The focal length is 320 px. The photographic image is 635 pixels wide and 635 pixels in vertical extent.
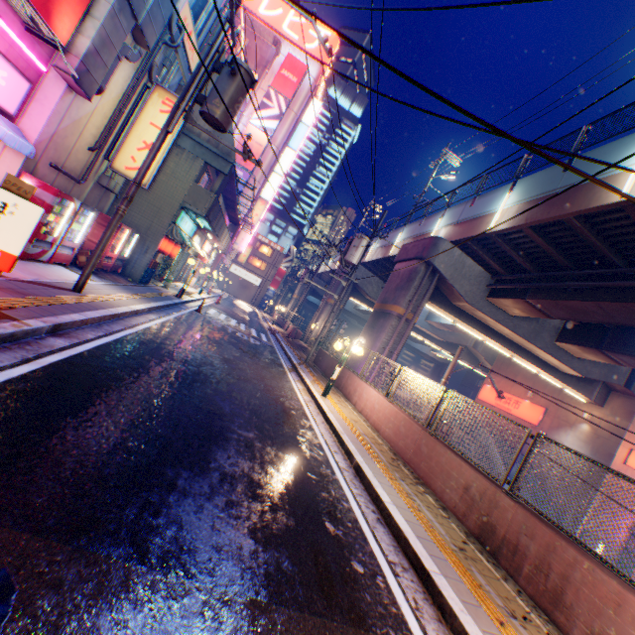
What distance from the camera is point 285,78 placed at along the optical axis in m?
34.9

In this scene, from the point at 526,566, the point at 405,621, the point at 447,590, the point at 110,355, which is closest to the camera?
the point at 405,621

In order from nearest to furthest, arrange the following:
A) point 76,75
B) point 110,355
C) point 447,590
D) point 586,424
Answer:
point 447,590, point 110,355, point 76,75, point 586,424

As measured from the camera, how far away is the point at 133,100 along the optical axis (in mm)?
10797

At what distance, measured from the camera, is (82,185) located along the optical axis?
34.6 ft

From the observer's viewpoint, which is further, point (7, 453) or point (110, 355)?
point (110, 355)

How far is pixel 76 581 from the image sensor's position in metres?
2.15

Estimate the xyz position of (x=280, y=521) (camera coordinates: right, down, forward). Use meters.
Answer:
(-0.45, 2.47, 3.85)

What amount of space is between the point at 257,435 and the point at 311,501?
5.57 feet

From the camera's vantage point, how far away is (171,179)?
1484cm

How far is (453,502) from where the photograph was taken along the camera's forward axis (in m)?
6.47

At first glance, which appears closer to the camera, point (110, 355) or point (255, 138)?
point (110, 355)

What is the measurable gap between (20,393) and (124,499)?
6.39 ft

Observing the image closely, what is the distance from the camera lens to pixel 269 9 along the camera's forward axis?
34.7 meters

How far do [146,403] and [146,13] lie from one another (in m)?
10.5

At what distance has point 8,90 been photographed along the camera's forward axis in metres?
7.18

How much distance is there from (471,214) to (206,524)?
56.2 feet

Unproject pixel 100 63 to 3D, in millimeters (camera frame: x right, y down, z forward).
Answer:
(-5489, -6419, 8039)

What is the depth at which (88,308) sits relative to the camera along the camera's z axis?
24.0 ft

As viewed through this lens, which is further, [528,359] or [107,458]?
[528,359]

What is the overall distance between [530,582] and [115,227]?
10962mm

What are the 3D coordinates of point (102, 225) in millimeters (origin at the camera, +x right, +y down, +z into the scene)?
(-8346, -3566, 12336)

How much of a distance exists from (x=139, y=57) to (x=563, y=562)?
609 inches
